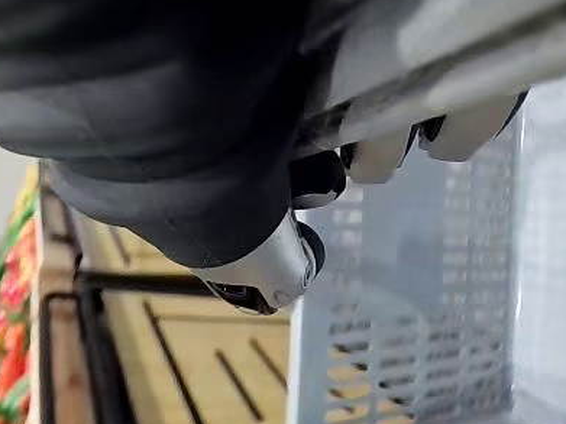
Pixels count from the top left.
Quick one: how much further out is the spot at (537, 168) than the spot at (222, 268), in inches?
8.9

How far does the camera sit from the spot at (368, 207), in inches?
10.9

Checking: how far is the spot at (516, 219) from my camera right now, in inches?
12.9

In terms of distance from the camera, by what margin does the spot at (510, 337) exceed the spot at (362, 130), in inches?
9.8

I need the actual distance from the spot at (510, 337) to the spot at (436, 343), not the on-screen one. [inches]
2.7

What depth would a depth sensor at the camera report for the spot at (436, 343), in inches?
12.1

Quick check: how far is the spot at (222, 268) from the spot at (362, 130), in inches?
1.6

